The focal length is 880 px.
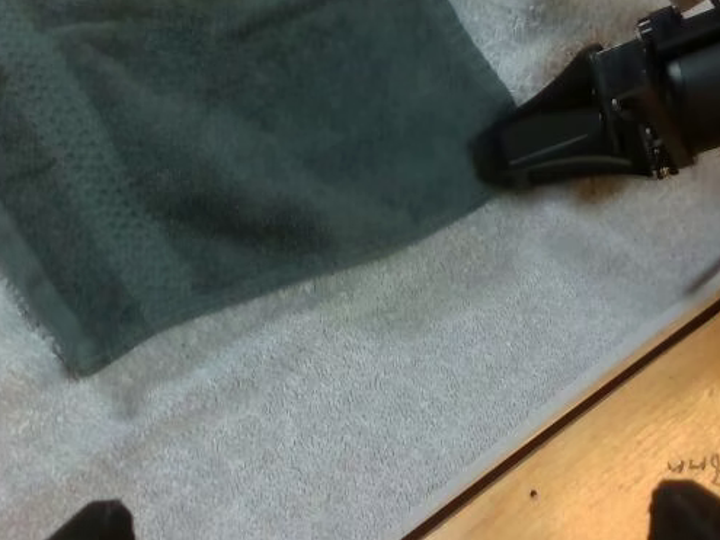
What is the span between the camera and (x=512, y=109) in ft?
1.598

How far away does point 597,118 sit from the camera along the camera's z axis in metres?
0.412

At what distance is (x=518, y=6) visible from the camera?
0.507 m

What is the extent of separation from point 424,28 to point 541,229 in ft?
0.409

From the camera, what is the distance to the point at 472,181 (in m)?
0.469

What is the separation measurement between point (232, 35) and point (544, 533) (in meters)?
0.279

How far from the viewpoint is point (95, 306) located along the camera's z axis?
39.7 cm

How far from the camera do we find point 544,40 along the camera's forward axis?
508 mm

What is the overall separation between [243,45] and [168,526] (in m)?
0.233

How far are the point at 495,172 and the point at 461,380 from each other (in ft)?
0.369

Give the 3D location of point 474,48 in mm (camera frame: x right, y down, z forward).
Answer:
(63, -121, 488)

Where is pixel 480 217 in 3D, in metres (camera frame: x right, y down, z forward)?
(0.064, -0.028, 0.471)

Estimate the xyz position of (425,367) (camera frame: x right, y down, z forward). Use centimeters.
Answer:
(3.3, 4.9, 44.2)

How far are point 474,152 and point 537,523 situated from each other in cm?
19.3

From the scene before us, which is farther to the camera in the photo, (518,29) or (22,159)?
(518,29)

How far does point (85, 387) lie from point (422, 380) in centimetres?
16.0

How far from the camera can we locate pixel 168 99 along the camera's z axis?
0.428 m

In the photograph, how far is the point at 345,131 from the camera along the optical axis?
0.449 m

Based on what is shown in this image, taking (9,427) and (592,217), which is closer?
(9,427)

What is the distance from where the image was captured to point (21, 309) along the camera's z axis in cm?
39.0

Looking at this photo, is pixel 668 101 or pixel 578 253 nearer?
pixel 668 101
